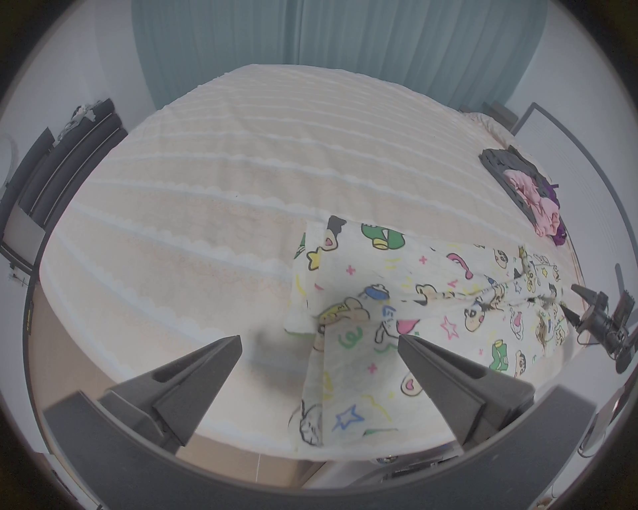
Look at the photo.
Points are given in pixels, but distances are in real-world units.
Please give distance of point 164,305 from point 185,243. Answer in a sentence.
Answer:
Measured point to point, point 164,305 and point 185,243 are 6.9 centimeters apart.
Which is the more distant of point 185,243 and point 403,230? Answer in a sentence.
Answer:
Given point 185,243 and point 403,230, the farther one from the lens is point 403,230.
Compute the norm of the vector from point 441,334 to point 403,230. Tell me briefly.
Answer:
The distance separating point 441,334 and point 403,230 is roughly 12.8 centimeters.
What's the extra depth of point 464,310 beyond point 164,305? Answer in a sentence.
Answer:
With point 164,305 set to zero depth, point 464,310 sits at 2.9 centimeters.
